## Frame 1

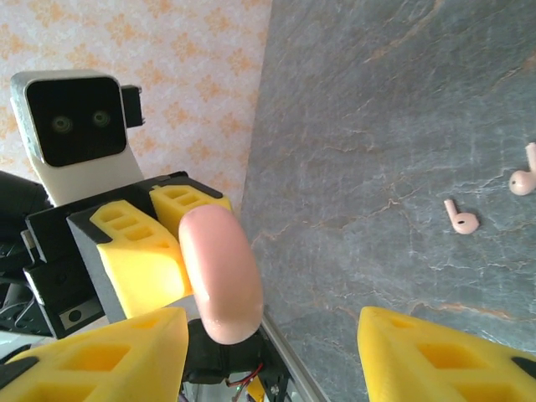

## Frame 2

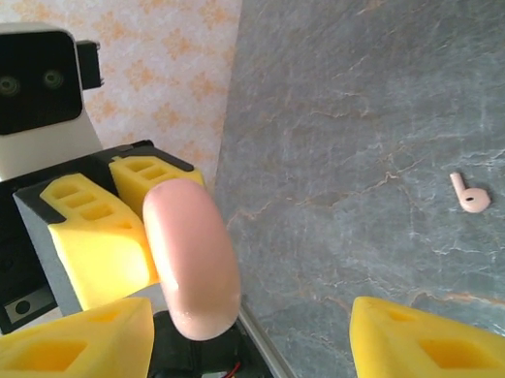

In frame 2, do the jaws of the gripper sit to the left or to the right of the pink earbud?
left
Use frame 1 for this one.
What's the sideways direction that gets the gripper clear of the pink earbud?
left
